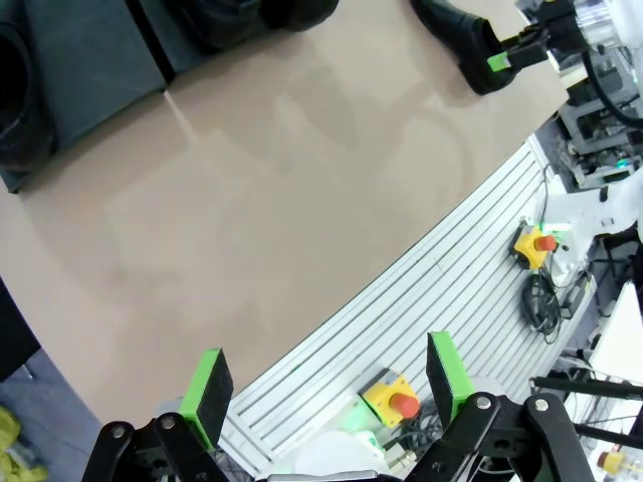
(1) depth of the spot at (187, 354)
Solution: 397 mm
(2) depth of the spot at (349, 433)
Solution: 591 mm
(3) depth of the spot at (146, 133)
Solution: 393 mm
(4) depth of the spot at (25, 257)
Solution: 326 mm
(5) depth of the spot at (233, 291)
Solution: 425 mm
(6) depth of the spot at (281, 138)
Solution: 460 mm
